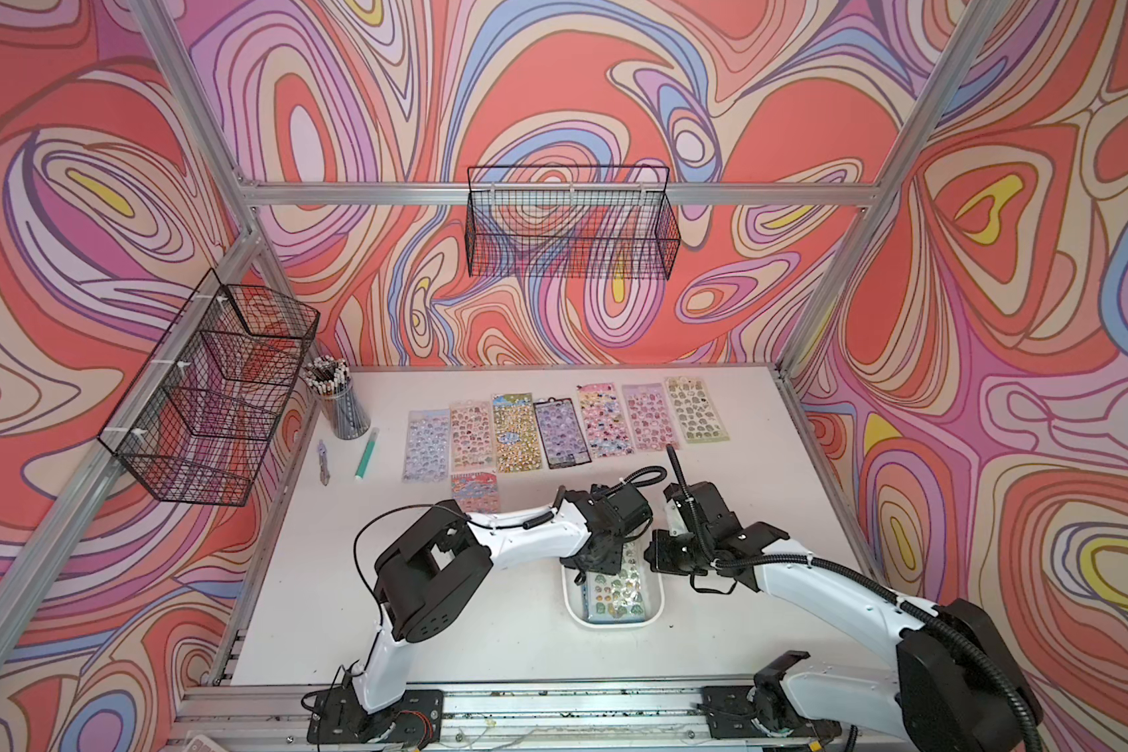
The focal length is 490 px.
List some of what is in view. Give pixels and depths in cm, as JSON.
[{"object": "blue grey pen", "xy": [322, 450], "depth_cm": 105.7}, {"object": "mesh pen cup with pens", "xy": [326, 377], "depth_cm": 99.4}, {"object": "aluminium base rail", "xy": [896, 735], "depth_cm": 50.0}]
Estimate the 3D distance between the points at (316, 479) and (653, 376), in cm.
80.5
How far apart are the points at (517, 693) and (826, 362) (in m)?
0.954
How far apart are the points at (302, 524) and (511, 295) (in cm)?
65.6
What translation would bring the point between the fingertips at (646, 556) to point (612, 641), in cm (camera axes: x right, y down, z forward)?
-6.9, 12.9, -5.1
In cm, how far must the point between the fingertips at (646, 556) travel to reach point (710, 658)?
18.6
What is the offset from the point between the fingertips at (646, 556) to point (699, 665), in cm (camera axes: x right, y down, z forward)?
7.2, 16.0, -7.0
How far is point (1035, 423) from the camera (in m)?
0.641
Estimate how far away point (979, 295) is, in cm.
72.2
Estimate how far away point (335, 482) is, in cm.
101.3
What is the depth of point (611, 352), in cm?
124.4
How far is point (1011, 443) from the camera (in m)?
0.682
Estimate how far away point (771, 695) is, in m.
0.656
